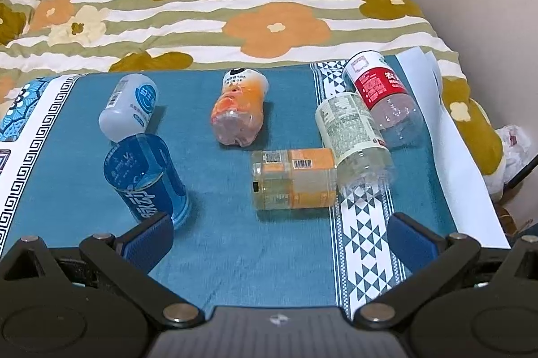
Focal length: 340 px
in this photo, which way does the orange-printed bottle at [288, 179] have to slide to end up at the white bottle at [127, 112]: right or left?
left

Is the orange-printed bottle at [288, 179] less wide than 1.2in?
no

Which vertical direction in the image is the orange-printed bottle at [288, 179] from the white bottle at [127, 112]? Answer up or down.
down

